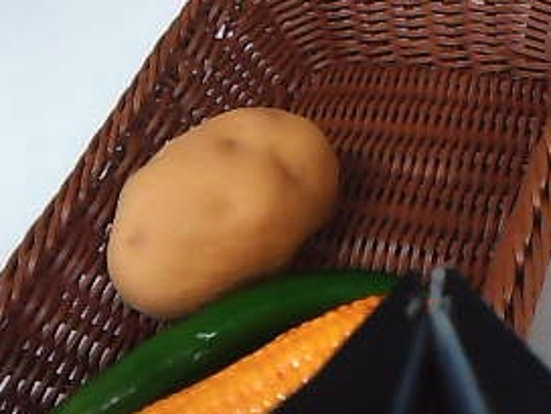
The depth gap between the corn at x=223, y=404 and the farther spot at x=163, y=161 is 0.065 meters.
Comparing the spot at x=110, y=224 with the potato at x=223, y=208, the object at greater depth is the spot at x=110, y=224.
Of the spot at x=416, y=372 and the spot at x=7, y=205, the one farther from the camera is the spot at x=7, y=205.
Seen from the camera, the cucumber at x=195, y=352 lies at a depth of 0.338 meters.
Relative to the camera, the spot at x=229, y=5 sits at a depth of 0.439 meters.
